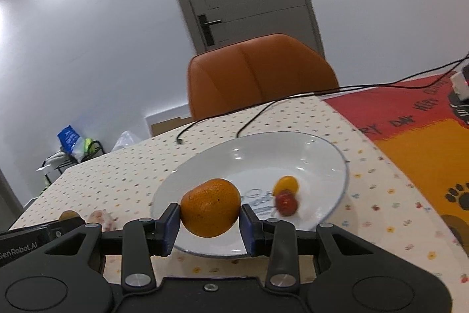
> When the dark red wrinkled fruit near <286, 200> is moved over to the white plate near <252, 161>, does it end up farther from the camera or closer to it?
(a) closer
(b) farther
b
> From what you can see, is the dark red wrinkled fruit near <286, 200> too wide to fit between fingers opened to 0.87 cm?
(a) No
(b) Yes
b
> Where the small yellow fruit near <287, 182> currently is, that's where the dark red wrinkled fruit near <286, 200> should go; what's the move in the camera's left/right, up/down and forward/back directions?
0.9 cm right, 1.3 cm up and 2.4 cm forward
